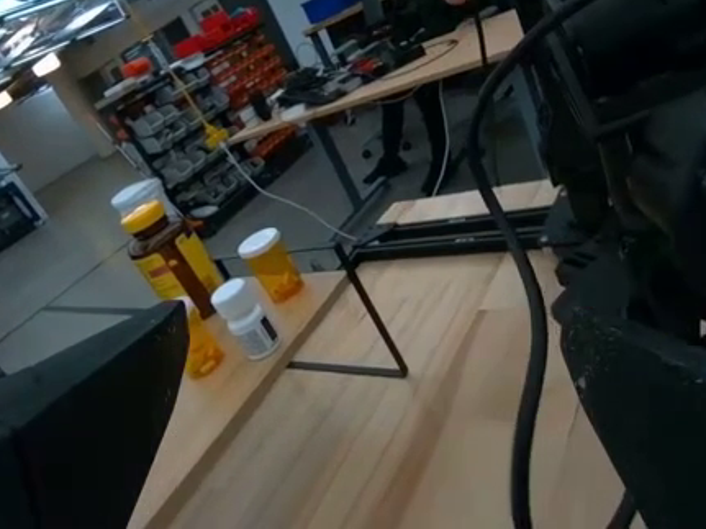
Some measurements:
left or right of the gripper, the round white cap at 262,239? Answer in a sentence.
Compared with the jaws, the round white cap at 262,239 is off to the left.

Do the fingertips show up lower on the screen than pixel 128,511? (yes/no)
No.

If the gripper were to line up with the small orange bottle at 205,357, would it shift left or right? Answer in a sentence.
For alignment with the small orange bottle at 205,357, the direction of travel is left.

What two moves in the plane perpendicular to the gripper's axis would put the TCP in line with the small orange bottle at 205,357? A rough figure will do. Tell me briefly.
The gripper should go 13 cm left and 22 cm down.

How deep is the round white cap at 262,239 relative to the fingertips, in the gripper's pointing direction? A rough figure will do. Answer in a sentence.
The round white cap at 262,239 lies ahead of the gripper tips, along the gripper axis, by 41 cm.

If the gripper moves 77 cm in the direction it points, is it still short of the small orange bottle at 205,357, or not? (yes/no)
no

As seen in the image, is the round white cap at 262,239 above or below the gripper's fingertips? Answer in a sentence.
The round white cap at 262,239 appears above the gripper's fingertips in the image.

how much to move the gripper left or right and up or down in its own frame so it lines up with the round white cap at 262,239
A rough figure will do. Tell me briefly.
Go 9 cm left and 13 cm down.

